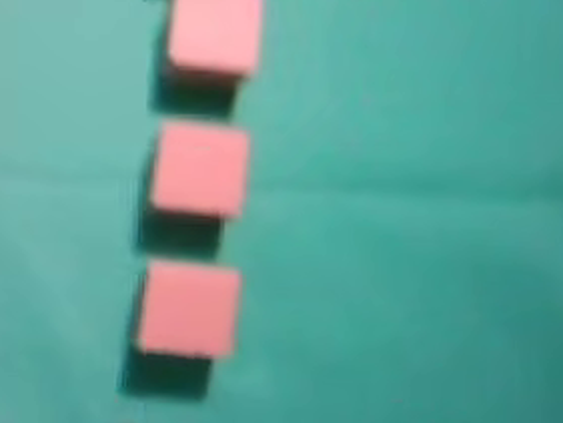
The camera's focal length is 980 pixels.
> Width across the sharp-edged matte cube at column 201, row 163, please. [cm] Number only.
3.2
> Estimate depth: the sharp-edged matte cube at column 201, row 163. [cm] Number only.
33.8
